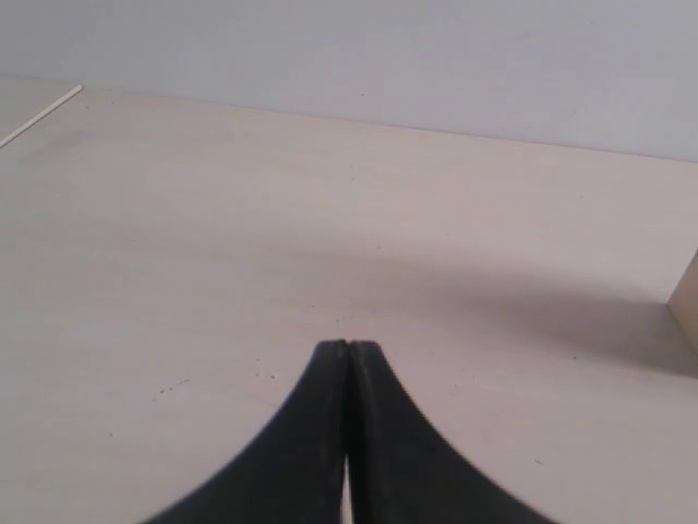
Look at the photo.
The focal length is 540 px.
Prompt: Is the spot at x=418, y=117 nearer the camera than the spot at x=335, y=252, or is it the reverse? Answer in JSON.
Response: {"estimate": "spot at x=335, y=252"}

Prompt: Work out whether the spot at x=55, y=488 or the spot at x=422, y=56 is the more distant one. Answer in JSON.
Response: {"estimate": "spot at x=422, y=56"}

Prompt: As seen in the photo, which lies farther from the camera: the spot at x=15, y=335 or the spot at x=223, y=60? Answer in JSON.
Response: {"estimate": "spot at x=223, y=60"}

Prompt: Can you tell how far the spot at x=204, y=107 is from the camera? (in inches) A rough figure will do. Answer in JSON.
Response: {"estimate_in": 25}

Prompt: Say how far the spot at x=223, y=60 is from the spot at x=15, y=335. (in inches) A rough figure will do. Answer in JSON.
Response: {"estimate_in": 16}

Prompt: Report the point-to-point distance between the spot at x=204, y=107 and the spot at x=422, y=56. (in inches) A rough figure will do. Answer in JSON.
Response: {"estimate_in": 10}

